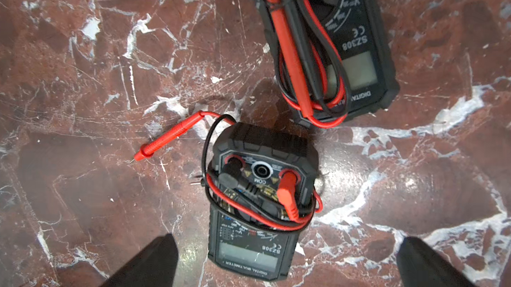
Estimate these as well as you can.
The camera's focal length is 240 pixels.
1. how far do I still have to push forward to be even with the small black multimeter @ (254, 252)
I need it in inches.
Approx. 2.0 in.
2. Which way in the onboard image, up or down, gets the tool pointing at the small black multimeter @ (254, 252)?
The gripper should go down.
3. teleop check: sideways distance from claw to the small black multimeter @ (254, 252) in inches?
I'd say 0.9 in to the left.
